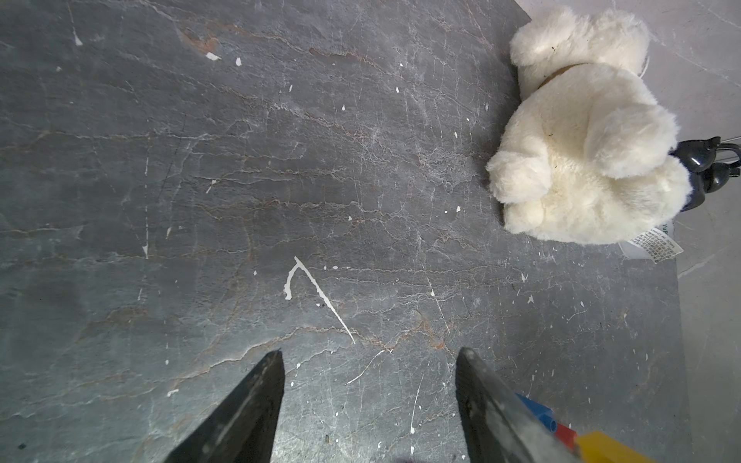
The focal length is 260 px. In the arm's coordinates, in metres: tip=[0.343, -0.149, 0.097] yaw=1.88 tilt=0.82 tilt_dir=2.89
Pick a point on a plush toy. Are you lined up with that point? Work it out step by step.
Plush toy: at (587, 179)
Spot straight below the gripper: (306, 328)
Gap right in the picture ≈ 0.224 m
Gap up in the picture ≈ 0.109 m
Picture right, in the arm's axes = (cos(yaw), sin(yaw)) = (cos(1.88), sin(1.88)) = (-0.304, 0.953)
Picture up, in the arm's axes = (-sin(yaw), cos(yaw)) = (-0.953, -0.304)
Move = gap right · picture right + gap up · picture up = 0.224 · (-0.304, 0.953) + 0.109 · (-0.953, -0.304) = (-0.172, 0.180) m
New position = tip + move = (0.343, -0.149) + (-0.172, 0.180) = (0.171, 0.031) m
Distance to move = √((-0.172)² + 0.180²) = 0.249 m
Lined up (within 0.02 m)? 0.249 ≥ 0.02, so no
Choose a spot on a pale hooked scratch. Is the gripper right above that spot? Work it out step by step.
Pale hooked scratch: at (299, 264)
Spot straight below the gripper: (306, 328)
Gap right in the picture ≈ -0.006 m
Gap up in the picture ≈ 0.039 m
Picture right, in the arm's axes = (cos(yaw), sin(yaw)) = (cos(1.88), sin(1.88)) = (-0.304, 0.953)
Picture up, in the arm's axes = (-sin(yaw), cos(yaw)) = (-0.953, -0.304)
Move = gap right · picture right + gap up · picture up = -0.006 · (-0.304, 0.953) + 0.039 · (-0.953, -0.304) = (-0.035, -0.018) m
New position = tip + move = (0.343, -0.149) + (-0.035, -0.018) = (0.308, -0.167) m
Distance to move = √((-0.035)² + (-0.018)²) = 0.039 m
Lined up (within 0.02 m)? 0.039 ≥ 0.02, so no
